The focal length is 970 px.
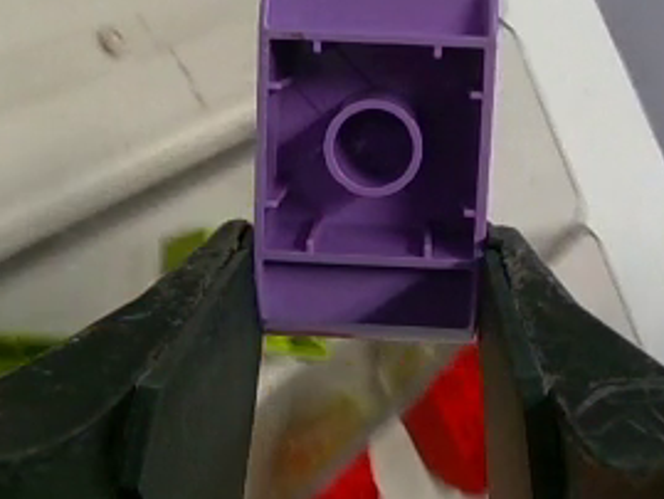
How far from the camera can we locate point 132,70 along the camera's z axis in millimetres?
289

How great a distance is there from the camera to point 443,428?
33.5cm

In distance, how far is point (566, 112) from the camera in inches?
18.10

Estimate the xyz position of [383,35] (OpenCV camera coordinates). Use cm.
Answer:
(0.7, -2.8, 12.6)

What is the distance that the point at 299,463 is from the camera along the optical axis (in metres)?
0.25

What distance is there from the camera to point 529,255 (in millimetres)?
128

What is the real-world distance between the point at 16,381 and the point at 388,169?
63 millimetres

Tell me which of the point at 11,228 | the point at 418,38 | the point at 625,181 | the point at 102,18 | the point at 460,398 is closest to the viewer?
the point at 418,38

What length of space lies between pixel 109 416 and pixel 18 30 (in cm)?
20.9

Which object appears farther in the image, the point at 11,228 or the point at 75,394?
the point at 11,228

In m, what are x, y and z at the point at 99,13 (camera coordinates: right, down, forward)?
(-0.068, -0.069, 0.283)

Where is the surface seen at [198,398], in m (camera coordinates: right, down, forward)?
(-0.014, 0.015, 0.103)

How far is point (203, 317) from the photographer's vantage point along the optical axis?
0.352 ft

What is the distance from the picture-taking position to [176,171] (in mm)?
294

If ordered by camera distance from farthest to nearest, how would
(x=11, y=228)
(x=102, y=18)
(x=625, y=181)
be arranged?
1. (x=625, y=181)
2. (x=102, y=18)
3. (x=11, y=228)

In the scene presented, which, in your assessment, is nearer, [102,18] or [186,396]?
[186,396]

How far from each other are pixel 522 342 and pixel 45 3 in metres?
0.21

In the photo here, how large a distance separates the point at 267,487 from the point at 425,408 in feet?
0.34

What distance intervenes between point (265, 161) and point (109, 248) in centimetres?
15.2

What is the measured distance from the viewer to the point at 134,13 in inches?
11.49

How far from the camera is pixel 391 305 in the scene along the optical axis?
14.1 centimetres

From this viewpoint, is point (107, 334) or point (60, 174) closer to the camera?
point (107, 334)

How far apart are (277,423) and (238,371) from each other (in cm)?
16.3
